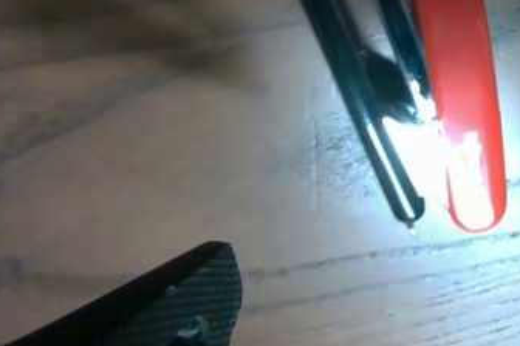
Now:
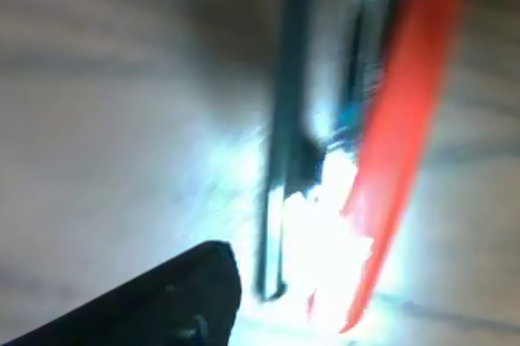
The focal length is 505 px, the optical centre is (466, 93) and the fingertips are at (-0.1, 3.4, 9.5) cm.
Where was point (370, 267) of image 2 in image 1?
[489, 158]
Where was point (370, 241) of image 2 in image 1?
[475, 135]
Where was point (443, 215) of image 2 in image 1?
out of view
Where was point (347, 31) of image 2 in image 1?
out of view
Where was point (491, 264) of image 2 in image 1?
out of view
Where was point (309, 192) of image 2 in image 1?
[406, 108]
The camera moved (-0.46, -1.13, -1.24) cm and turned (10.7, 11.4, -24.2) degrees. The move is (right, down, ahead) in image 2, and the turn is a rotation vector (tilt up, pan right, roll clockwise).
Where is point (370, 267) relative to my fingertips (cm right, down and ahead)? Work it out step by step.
Match in image 1: (489, 158)
Lens distortion: small
Without the rotation = (489, 158) rotated by (-10.7, -11.4, 24.2) degrees = (338, 239)
Shift in x = 338 - 370 = -32 px
Pixels from centre = 338 - 466 = -128 px
Depth = (focal length * move right - pixels from centre * move ahead) / shift = (505 * (-0.46) - (-128) * (-1.24)) / (-32) = (-232.3 - 158.72) / (-32) = -391.02 / (-32) = 12.2 cm
Right of the camera = (x - centre x) * depth / focal length = (370 - 466) * 12.2 / 505 = -2.3 cm
Down from the camera = (y - centre y) * depth / focal length = (267 - 93) * 12.2 / 505 = 4.2 cm
Offset = (right, down, depth) - fingertips = (-2.3, 4.2, 12.2) - (-0.1, 3.4, 9.5) = (-2.2, 0.8, 2.7) cm
Would the fingertips close on that exact spot? no
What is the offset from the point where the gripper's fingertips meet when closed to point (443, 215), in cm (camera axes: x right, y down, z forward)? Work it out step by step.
Match in image 1: out of view, so can't triangulate
Depth ~ 15.4 cm
Right of the camera = (x - centre x) * depth / focal length = (443 - 466) * 15.4 / 505 = -0.7 cm
Down from the camera = (y - centre y) * depth / focal length = (215 - 93) * 15.4 / 505 = 3.7 cm
Offset = (right, down, depth) - fingertips = (-0.7, 3.7, 15.4) - (-0.1, 3.4, 9.5) = (-0.6, 0.3, 5.9) cm
Would the fingertips close on that exact spot? no
